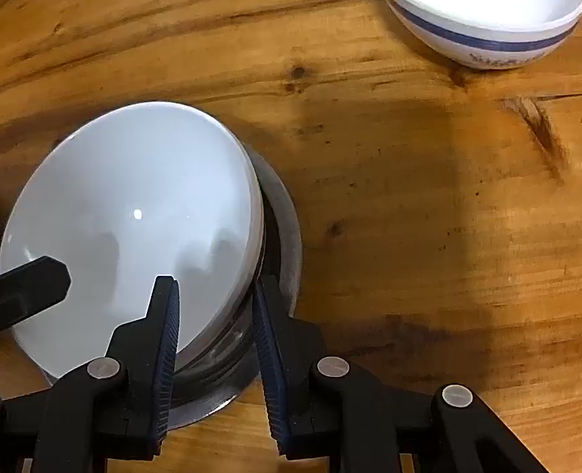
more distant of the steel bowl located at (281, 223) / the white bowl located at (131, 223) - the white bowl
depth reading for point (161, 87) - 9.6 inches
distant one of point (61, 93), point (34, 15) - point (34, 15)
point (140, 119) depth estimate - 6.1 inches
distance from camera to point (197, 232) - 6.4 inches
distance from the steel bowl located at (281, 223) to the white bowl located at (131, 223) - 2.9 inches
